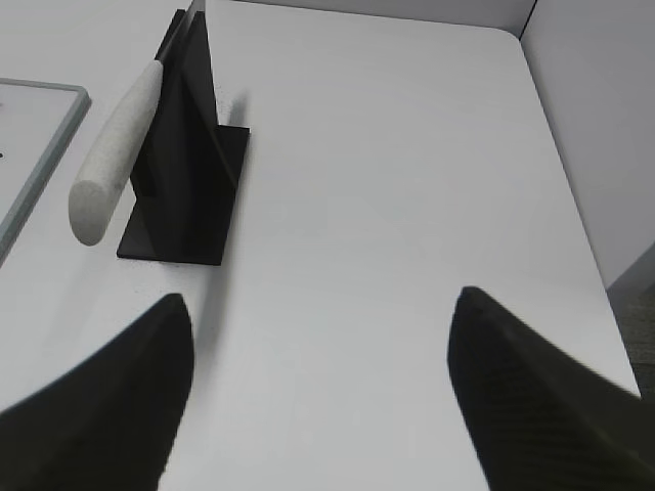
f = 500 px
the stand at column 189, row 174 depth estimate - 390 mm
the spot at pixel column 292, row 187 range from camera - 448 mm
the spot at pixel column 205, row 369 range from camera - 341 mm
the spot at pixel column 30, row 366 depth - 332 mm
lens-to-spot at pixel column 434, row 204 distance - 450 mm
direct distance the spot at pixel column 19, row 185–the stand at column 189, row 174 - 148 mm
